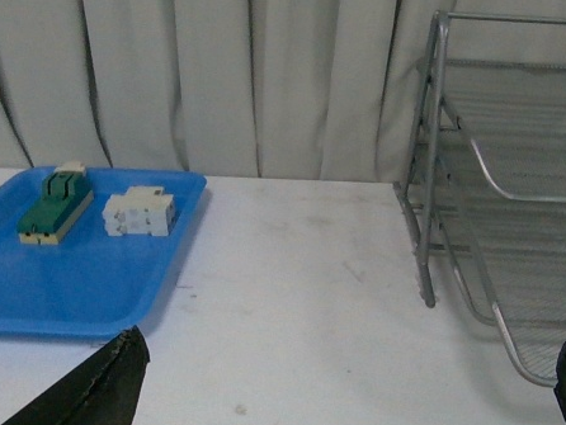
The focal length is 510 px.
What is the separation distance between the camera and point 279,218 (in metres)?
0.661

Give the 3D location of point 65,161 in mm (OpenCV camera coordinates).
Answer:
(-322, -75, 760)

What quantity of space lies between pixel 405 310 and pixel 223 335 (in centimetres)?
18.3

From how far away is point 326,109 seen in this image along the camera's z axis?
2.274 ft

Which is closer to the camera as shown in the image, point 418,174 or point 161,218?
point 161,218

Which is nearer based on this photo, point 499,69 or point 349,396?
point 349,396

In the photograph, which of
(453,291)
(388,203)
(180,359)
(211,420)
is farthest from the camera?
(388,203)

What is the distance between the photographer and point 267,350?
45.6 cm

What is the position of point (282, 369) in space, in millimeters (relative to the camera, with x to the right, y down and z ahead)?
(0, 137, 437)

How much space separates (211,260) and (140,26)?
0.308 m

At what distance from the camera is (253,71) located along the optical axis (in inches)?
26.76

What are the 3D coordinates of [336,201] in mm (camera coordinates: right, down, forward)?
(75, -15, 705)

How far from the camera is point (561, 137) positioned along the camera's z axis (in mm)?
678

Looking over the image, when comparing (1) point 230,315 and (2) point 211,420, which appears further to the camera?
(1) point 230,315

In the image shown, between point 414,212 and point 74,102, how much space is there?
1.599 feet

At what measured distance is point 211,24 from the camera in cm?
63.1

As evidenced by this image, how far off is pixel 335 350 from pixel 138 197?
1.043 feet

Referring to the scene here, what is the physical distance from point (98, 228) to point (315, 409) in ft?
1.208

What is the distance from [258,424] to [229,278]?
7.48 inches

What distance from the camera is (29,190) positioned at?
704 millimetres

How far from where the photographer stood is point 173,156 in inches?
29.12

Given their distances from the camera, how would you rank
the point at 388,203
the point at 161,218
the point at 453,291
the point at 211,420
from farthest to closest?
1. the point at 388,203
2. the point at 161,218
3. the point at 453,291
4. the point at 211,420

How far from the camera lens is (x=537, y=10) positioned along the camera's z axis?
0.602 meters
